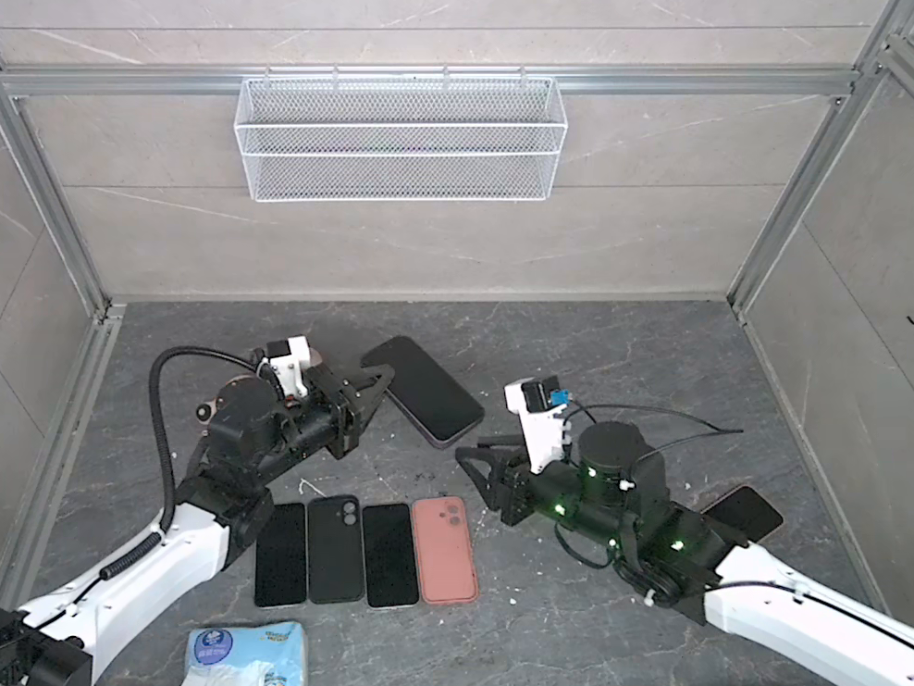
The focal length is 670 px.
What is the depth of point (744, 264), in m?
1.227
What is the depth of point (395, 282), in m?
1.253
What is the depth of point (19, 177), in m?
1.023
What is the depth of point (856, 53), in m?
0.932
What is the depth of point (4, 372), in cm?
97.2
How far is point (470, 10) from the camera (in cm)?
88.0
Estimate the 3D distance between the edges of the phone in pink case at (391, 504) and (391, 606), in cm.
14.0
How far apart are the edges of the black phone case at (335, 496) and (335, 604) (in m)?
0.150
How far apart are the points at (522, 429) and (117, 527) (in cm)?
60.7
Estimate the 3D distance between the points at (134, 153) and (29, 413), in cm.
43.3
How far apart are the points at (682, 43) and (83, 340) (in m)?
1.091
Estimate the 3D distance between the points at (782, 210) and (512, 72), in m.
0.535
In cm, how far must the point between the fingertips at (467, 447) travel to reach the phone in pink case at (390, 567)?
24.1
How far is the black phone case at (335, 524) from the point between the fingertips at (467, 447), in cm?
28.3
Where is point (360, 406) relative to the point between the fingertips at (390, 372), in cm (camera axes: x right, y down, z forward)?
-3.2, 3.5, -6.1
